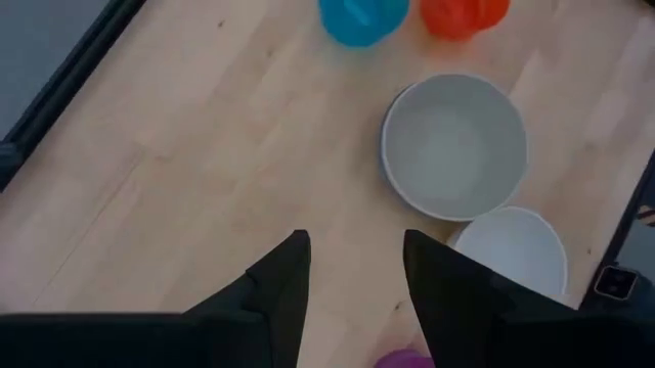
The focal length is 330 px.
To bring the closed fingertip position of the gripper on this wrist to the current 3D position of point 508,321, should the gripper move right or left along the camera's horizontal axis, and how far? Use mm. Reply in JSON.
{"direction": "right", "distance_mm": 20}

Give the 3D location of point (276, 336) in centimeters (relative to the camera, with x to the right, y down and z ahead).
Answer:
(-1.0, 2.9, 6.4)

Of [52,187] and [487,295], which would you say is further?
[52,187]

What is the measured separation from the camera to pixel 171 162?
40.1cm

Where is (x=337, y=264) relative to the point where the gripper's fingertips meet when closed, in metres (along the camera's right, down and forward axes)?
(-0.001, 0.080, 0.314)

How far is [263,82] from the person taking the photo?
426 mm

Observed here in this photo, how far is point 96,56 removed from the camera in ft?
1.276

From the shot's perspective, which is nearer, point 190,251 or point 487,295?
point 487,295

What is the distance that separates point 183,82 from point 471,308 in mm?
432

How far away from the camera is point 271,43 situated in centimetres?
43.1

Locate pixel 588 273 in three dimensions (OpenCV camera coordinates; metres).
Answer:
(0.379, 0.127, 0.480)

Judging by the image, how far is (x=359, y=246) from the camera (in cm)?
43.0

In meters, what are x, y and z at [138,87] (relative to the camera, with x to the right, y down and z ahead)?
(-0.233, -0.122, 0.401)

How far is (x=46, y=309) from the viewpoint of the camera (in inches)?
14.55

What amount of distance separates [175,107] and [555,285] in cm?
51.7

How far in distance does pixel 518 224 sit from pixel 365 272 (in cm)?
20.3

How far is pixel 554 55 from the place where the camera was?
0.496 metres

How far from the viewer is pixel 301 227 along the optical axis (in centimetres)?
42.0

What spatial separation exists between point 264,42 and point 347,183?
0.213m

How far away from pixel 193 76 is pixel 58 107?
6.09 inches

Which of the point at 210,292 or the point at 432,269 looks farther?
the point at 210,292

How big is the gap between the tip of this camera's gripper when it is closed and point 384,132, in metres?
0.292

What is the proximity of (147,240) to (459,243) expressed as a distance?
0.374 meters

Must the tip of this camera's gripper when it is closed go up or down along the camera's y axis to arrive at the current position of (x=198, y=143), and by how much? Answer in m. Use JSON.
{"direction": "up", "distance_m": 0.073}

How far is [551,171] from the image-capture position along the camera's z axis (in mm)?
480
